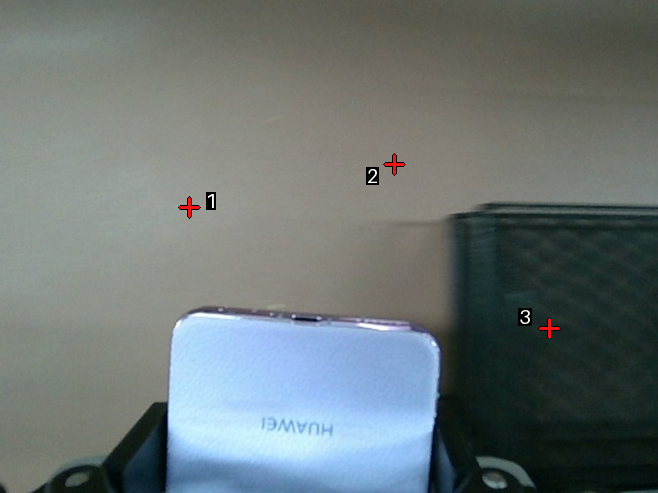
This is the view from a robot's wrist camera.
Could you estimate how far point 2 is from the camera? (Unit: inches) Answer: 14.3
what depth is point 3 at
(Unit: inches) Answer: 14.3
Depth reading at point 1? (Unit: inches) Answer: 14.0
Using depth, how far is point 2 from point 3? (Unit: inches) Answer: 6.7
